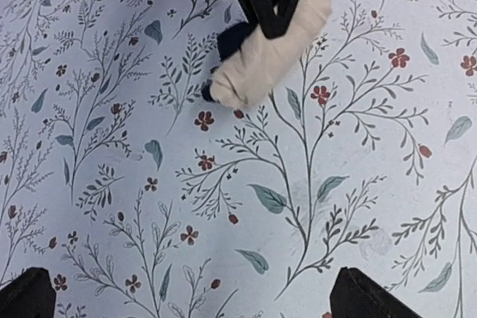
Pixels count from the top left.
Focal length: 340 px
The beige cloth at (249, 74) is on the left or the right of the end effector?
right
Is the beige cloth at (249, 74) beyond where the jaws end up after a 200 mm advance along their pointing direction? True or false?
False.
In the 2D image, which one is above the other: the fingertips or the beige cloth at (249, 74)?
The beige cloth at (249, 74).
